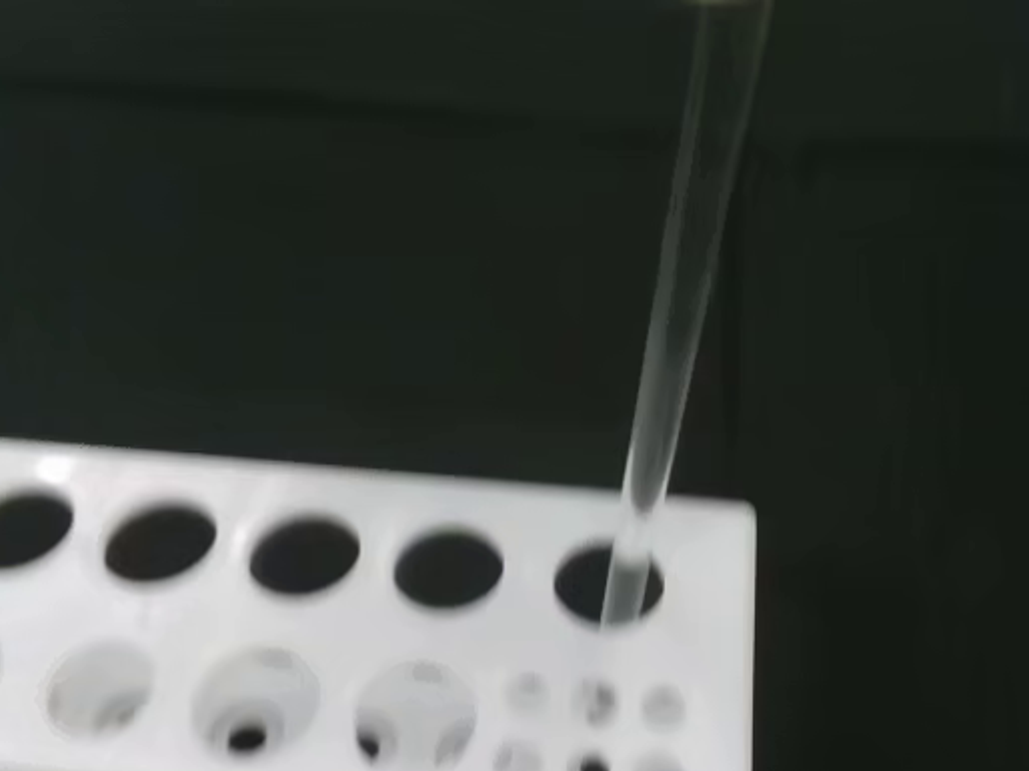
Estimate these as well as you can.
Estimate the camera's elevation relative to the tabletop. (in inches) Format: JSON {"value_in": 11.2}
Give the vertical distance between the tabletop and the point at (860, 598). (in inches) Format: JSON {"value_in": 0.0}
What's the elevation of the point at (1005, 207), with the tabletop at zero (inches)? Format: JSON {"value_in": 0.0}
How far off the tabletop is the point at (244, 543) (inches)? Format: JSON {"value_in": 3.4}
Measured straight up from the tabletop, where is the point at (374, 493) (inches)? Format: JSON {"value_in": 3.4}
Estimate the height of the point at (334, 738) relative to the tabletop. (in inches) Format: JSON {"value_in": 3.4}
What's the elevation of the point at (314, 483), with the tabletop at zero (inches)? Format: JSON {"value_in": 3.4}
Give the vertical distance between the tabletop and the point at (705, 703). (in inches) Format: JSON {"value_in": 3.4}
